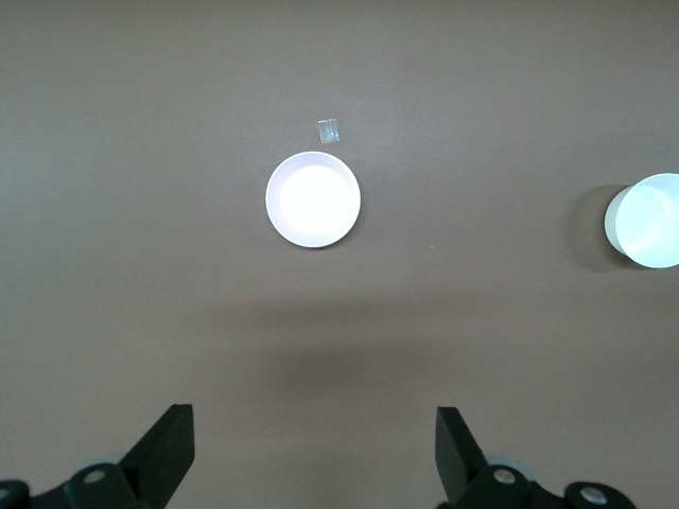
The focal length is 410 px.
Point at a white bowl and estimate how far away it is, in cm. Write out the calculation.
Location: (646, 220)
Endpoints: (641, 180), (641, 265)
Size in pixels = 265 - 180 = 85 px
Real size ≈ 11.1 cm
Distance from the camera = focal length * real size / size in pixels = 410 * 11.1 / 85 = 53.5 cm
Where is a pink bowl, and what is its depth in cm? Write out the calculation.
Location: (312, 199)
Endpoints: (265, 199), (360, 199)
Size in pixels = 360 - 265 = 95 px
Real size ≈ 12.3 cm
Distance from the camera = focal length * real size / size in pixels = 410 * 12.3 / 95 = 53.1 cm
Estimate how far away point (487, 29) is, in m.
0.52
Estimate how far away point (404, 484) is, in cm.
60.8
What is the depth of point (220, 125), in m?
0.55
